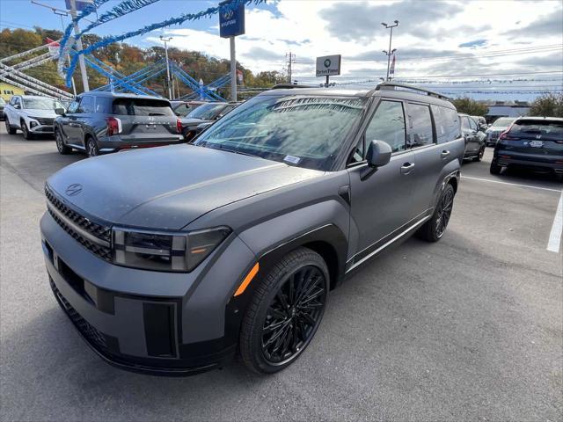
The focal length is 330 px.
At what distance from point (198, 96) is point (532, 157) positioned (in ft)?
206

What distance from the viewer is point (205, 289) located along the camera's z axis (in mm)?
1586

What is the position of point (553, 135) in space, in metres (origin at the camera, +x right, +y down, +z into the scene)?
(6.84, -1.89, 8.38)

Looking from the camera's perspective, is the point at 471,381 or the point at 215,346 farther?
the point at 471,381

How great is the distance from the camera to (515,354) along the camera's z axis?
2.48 metres

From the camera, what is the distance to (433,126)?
391cm

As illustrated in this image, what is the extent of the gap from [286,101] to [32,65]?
83.7 metres

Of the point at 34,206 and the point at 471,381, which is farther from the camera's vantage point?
the point at 34,206

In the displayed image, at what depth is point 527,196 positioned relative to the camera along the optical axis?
747 cm

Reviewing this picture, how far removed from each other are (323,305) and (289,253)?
66 cm

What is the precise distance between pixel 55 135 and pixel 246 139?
9976 millimetres

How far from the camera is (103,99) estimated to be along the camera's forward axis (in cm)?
738

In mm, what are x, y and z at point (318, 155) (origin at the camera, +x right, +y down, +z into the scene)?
(266, -407, 2430)

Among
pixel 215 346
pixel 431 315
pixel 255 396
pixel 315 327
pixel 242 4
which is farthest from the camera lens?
pixel 242 4

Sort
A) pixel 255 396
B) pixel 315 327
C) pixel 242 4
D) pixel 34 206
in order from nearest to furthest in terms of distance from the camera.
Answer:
pixel 255 396 < pixel 315 327 < pixel 34 206 < pixel 242 4

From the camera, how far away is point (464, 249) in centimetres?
439

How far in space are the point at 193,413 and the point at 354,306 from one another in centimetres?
164

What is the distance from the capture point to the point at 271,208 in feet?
6.06

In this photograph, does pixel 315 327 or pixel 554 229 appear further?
pixel 554 229

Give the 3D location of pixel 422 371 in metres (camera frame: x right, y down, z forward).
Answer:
(0.97, 1.10, 2.29)

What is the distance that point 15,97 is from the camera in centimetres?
1391

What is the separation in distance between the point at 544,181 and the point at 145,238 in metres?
11.1

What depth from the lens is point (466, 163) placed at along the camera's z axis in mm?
12180
